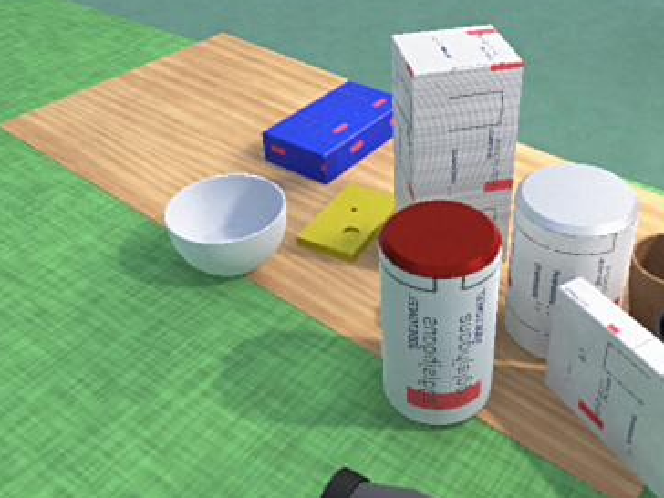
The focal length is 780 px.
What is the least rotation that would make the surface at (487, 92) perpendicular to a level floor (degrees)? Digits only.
0
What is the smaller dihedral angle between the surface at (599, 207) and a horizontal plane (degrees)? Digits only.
0
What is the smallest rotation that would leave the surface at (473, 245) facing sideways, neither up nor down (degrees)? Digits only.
90
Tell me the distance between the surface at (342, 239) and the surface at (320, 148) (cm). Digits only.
10
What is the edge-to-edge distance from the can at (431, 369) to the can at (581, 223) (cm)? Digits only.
3
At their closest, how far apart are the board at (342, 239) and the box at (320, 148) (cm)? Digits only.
2
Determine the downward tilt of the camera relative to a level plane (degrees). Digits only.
39
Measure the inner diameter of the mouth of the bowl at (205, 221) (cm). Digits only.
8
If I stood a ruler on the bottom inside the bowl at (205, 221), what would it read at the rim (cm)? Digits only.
4
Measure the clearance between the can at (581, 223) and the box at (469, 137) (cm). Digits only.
4
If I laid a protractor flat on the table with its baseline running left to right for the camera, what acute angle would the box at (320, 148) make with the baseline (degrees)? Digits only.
51
